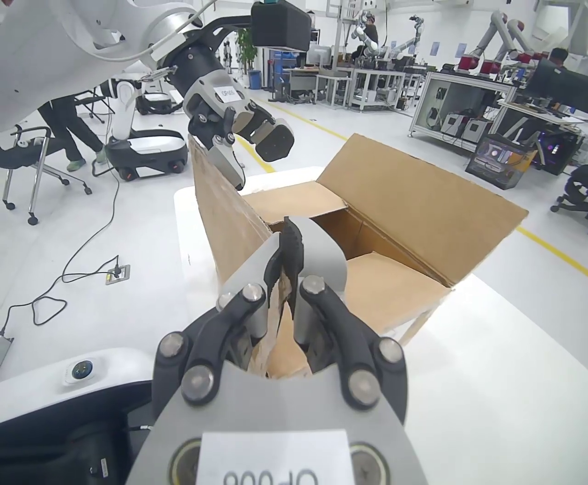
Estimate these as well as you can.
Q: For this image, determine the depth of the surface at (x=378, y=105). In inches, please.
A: 183.4 in.
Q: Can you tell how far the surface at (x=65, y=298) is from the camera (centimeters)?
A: 103.8 cm.
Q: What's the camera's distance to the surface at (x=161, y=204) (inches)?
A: 67.9 in.
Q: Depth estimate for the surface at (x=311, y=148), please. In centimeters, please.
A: 282.5 cm.
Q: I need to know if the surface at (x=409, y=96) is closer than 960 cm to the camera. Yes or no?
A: Yes.
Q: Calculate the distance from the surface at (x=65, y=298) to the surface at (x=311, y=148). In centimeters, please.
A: 268.5 cm.
